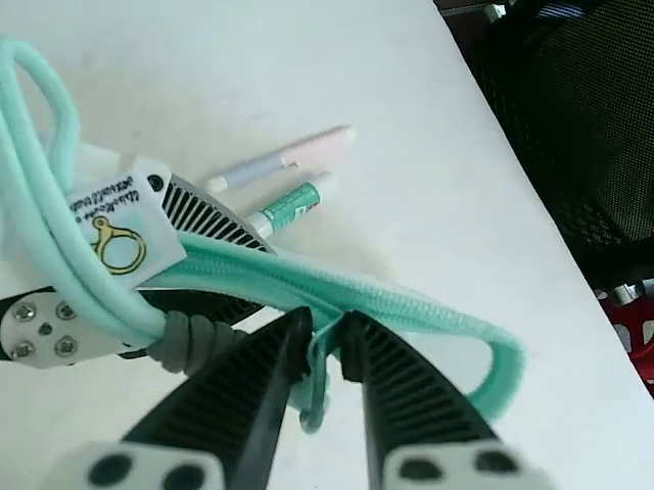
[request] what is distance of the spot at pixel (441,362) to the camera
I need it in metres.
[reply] around 0.371 m
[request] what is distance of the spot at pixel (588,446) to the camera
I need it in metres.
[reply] around 0.422 m
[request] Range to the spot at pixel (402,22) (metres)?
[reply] around 0.431 m
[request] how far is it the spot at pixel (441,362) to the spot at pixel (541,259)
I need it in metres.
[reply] around 0.156 m
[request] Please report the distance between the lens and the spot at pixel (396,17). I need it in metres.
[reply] around 0.429 m
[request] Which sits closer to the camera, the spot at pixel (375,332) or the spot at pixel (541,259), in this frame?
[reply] the spot at pixel (375,332)
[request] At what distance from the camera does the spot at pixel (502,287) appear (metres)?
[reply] around 0.416 m
